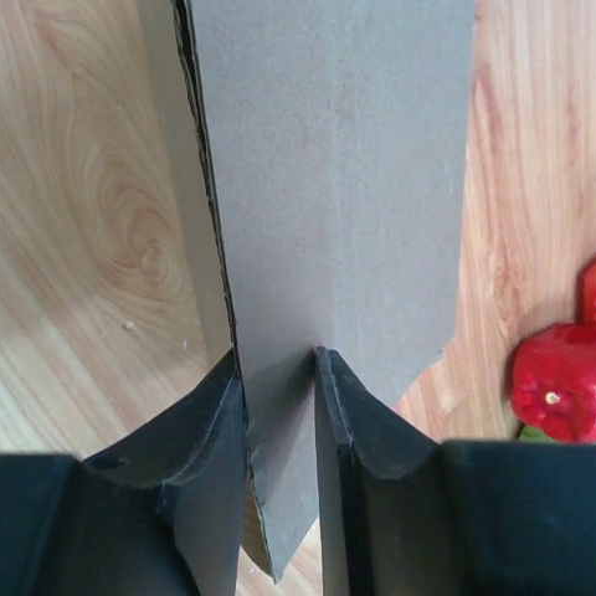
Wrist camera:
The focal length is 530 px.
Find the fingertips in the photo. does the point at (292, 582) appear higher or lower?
Lower.
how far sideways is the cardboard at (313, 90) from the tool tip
0.5 inches right.
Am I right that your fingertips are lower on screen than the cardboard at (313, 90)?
Yes.
